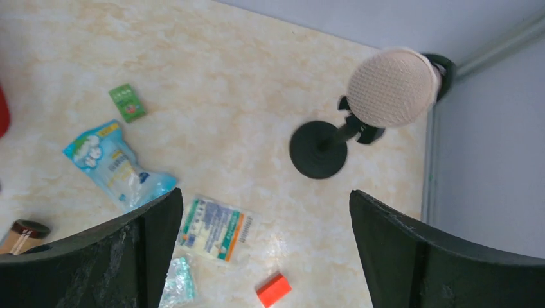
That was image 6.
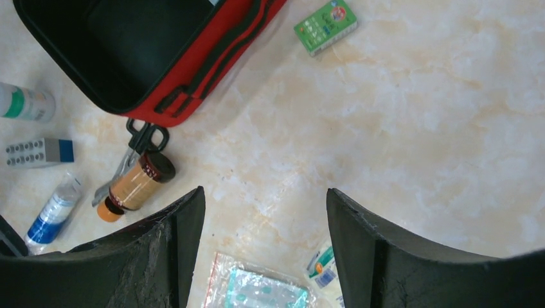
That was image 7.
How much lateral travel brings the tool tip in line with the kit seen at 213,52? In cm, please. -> 5.5 cm left.
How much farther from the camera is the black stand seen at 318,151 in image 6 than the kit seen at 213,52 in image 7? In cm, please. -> 22.9 cm.
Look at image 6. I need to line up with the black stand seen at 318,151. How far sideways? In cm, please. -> 8.7 cm right.
